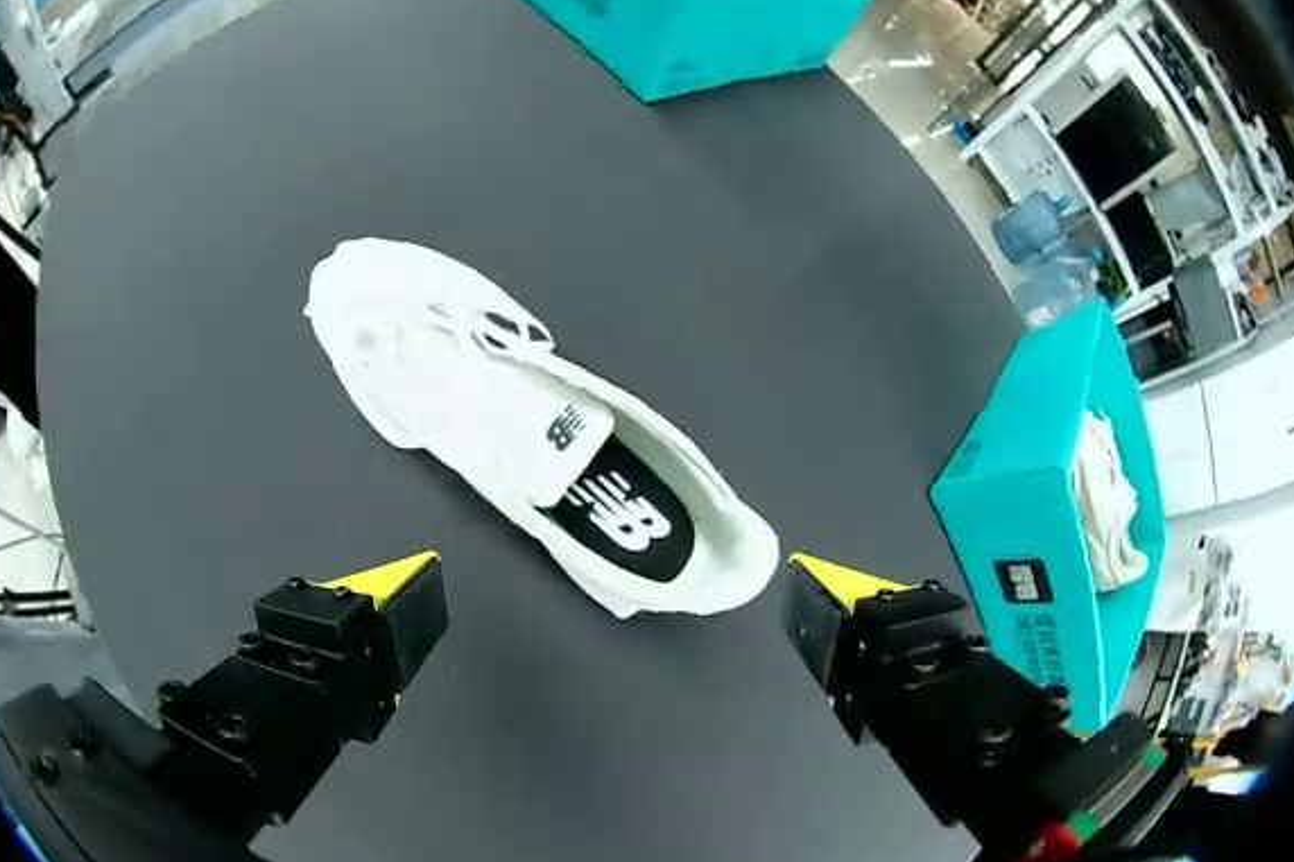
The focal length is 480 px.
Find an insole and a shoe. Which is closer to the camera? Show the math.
Insole: pixel (623, 512), depth ≈ 24.4 cm
Shoe: pixel (446, 365), depth ≈ 21.0 cm
Depths: 21.0 < 24.4
Answer: shoe
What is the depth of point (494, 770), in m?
0.223
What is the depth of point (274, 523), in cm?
23.5
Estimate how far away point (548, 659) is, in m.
0.252
